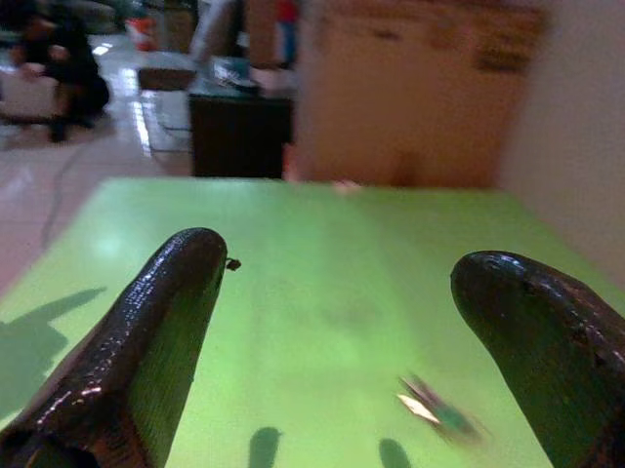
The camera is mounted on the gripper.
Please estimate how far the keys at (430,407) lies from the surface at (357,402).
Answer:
Approximately 5.3 centimeters.
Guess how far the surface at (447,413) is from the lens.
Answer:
The depth is 28.6 centimeters.
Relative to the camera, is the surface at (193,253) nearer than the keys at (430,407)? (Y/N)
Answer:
Y
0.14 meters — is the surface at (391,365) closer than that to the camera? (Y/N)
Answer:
N
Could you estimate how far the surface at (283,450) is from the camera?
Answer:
That's 25.4 centimeters.
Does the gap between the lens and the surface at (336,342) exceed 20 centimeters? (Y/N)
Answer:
Y
